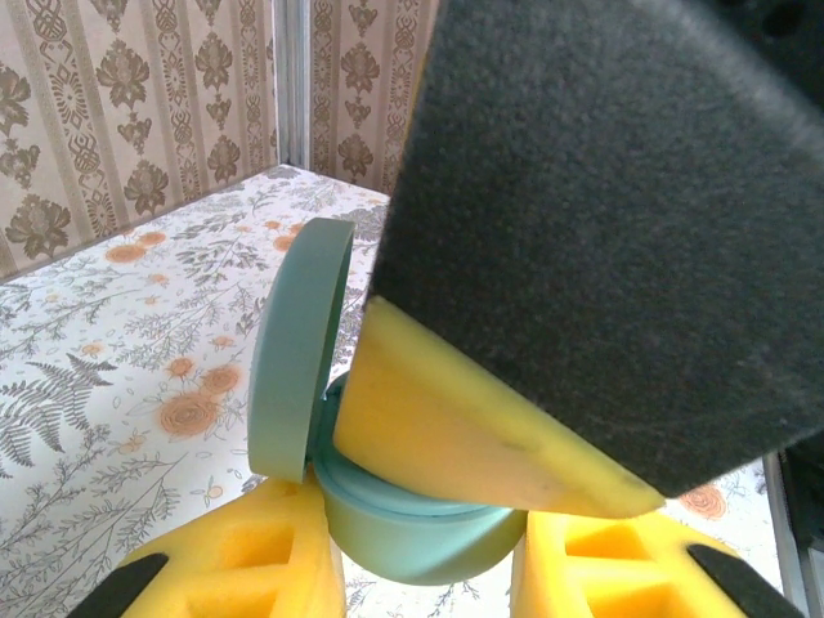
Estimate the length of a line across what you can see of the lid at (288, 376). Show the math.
Physical size ≈ 4.0 cm
Endpoints: (269, 475), (320, 218)
Size in the image = √((320 − 269)² + (475 − 218)²) = 262 px
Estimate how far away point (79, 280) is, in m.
0.511
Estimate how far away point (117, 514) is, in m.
0.318
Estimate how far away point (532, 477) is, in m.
0.051
